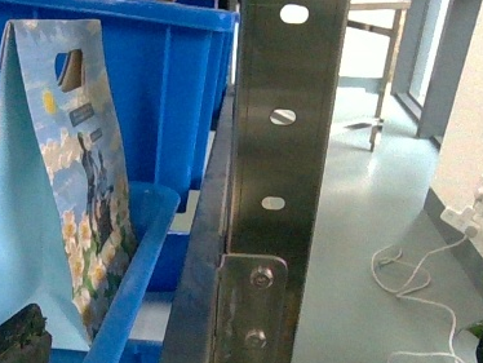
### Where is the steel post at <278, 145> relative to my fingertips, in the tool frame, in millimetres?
Right by 19 millimetres; down by 36 millimetres; forward by 168 millimetres.

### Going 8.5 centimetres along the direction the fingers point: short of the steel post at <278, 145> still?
Yes.

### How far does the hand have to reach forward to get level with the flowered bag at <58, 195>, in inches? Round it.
Approximately 5 inches.

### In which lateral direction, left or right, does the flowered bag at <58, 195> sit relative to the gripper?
Left.

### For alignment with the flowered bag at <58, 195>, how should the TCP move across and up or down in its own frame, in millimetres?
Left by 80 millimetres; down by 40 millimetres.

